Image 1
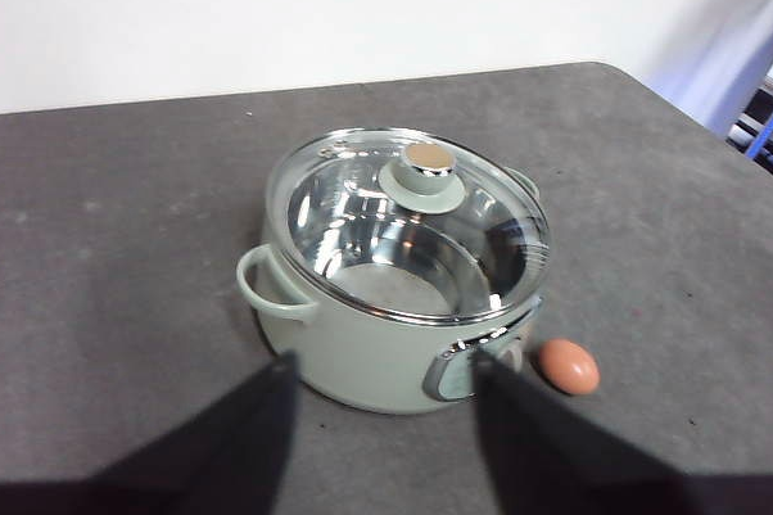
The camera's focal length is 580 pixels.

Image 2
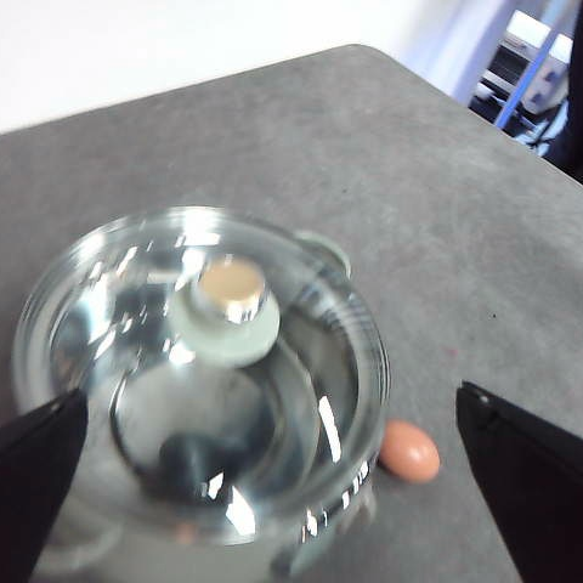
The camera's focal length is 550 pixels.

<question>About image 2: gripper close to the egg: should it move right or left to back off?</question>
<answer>Left</answer>
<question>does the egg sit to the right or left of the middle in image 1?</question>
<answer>Right</answer>
